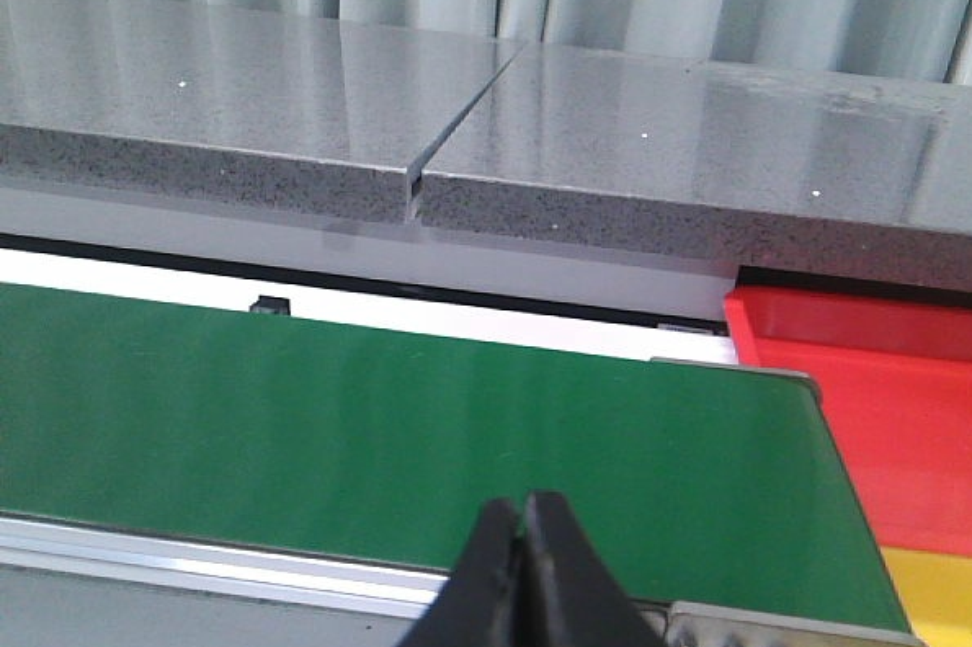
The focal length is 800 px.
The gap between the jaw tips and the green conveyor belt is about twenty-four centimetres.
